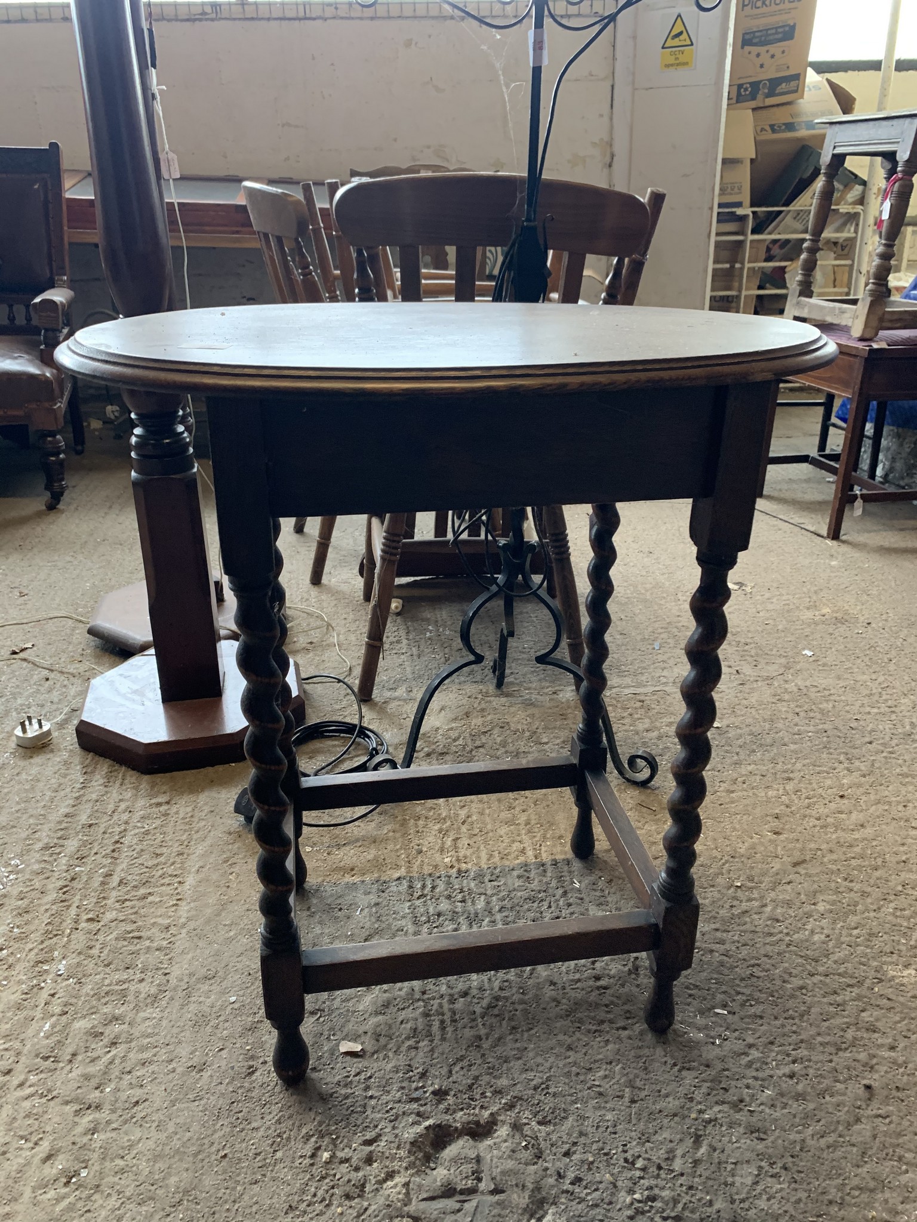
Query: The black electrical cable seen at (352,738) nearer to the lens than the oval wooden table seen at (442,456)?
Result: No
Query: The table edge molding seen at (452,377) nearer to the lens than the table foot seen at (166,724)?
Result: Yes
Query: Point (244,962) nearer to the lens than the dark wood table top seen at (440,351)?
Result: No
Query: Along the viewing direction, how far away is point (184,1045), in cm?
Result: 136.6 cm
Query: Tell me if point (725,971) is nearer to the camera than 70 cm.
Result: No
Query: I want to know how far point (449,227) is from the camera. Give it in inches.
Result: 73.1 in
